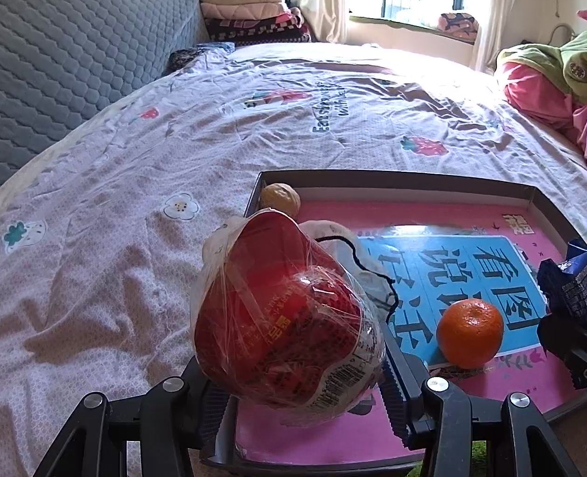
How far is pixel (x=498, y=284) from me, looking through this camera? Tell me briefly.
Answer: 7.0 inches, roughly.
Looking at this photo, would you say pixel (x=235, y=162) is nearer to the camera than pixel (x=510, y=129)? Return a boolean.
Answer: true
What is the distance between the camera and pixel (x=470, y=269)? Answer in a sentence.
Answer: Its depth is about 7.5 inches.
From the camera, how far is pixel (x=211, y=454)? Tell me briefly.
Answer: 3.5 inches or so.
